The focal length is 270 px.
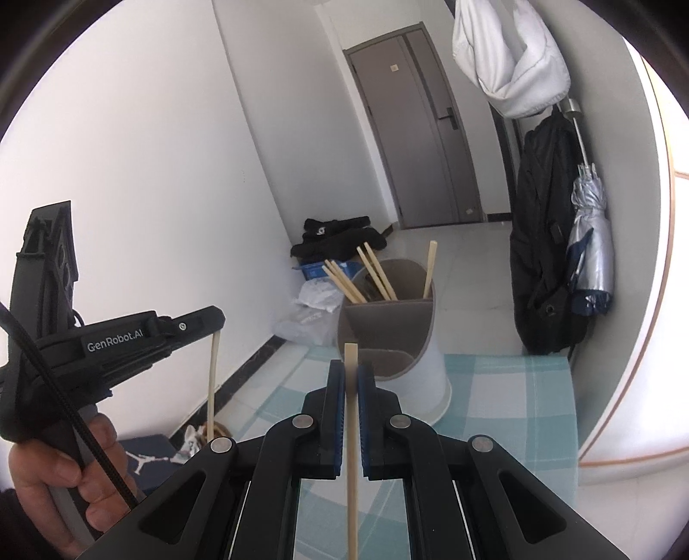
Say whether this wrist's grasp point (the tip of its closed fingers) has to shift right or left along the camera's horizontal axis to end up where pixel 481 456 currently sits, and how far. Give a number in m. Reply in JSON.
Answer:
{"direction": "right", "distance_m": 0.033}

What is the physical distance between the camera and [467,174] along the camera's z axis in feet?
6.658

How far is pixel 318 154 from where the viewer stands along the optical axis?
1.655m

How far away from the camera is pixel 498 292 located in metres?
1.201

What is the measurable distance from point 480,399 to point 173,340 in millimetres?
329

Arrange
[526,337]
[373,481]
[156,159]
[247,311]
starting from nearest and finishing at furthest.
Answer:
[373,481] < [526,337] < [156,159] < [247,311]

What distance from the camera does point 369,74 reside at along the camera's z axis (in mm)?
1829

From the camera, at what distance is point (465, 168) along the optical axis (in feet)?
6.593

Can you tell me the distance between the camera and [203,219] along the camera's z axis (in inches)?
38.88

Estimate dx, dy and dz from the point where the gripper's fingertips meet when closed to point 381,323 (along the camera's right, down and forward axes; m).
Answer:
(0.030, -0.010, 0.161)

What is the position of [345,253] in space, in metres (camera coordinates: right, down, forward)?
(-0.039, -0.237, 1.361)

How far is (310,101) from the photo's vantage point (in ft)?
5.078

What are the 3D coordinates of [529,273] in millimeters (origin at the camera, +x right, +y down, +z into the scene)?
(313, -46, 396)

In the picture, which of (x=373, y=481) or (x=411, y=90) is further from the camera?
(x=411, y=90)

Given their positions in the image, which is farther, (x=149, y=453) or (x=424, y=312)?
(x=149, y=453)

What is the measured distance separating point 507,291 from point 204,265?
1.424 m

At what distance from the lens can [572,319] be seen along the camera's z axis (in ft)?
1.163

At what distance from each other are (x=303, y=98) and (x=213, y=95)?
31.42 inches

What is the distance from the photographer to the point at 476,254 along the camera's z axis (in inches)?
64.97

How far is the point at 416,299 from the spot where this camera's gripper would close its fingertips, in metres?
0.170

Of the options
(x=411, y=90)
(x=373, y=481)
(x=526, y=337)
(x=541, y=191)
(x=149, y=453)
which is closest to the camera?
(x=373, y=481)

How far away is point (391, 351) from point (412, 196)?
2.466 m

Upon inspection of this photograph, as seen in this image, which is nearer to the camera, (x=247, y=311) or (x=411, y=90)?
(x=247, y=311)

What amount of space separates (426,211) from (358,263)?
1.374 meters

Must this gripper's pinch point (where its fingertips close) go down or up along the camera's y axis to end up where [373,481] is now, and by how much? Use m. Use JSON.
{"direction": "down", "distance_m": 0.161}

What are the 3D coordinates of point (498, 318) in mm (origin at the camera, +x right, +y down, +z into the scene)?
(639, 82, 1035)

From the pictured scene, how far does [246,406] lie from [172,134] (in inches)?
48.81
